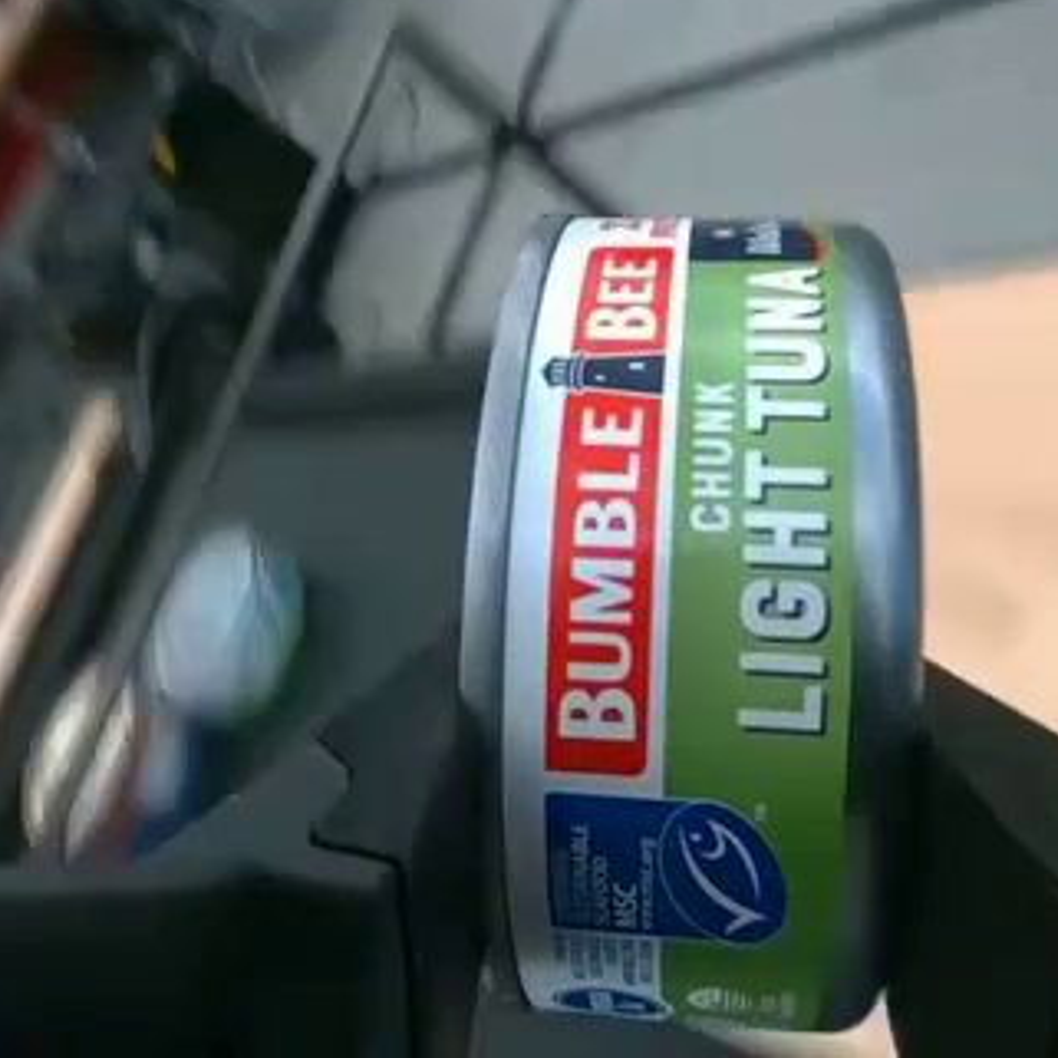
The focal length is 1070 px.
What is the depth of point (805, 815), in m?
0.079
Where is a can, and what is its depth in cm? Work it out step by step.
Position in the image: (690, 611)
Opposite edges: (466, 618), (918, 627)
Size in the image = √((918 - 466)² + (627 - 618)²) = 452 px
True size ≈ 3.5 cm
Depth = focal length · true size / size in the image = 1070 · 3.5 / 452 = 8.3 cm
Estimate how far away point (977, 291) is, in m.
0.284
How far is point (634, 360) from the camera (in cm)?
8.9
